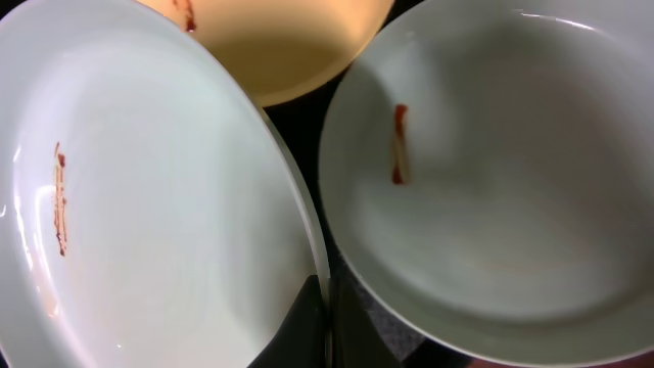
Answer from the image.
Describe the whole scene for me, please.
Two pale, rounded dishes fill most of the view, one on the left and one on the right, with part of a yellow-orange dish at the top between them. Each has a reddish-brown mark on it. Dark gripper tips come in from the bottom, right by the edge of the left dish.
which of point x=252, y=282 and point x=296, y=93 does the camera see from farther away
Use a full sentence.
Measured from the camera, the farther of point x=252, y=282 and point x=296, y=93 is point x=296, y=93.
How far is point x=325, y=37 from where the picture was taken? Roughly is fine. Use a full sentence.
The depth of point x=325, y=37 is 8 inches.
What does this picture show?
A close view of two whitish dishes and a yellow-orange one, each with reddish-brown smears, with a dark pointed gripper at the bottom edge.
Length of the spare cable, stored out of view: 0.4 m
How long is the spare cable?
The spare cable is 0.4 m long.
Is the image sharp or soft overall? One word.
Soft
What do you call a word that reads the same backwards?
A palindrome
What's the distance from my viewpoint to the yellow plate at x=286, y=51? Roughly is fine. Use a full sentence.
From the look of it, the yellow plate at x=286, y=51 is 8 inches from the camera.
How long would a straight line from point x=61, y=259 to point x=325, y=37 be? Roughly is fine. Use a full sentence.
Point x=61, y=259 and point x=325, y=37 are 7 inches apart.
